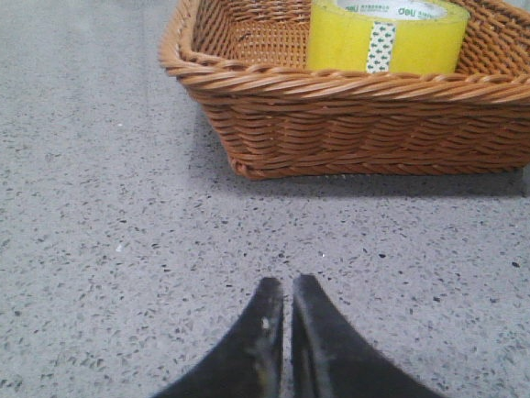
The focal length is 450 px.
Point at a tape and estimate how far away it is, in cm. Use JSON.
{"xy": [376, 36], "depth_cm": 28.7}
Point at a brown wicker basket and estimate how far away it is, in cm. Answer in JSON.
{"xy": [287, 119], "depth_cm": 20.3}
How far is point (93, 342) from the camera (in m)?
0.157
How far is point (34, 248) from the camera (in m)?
0.192
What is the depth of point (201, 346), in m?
0.158
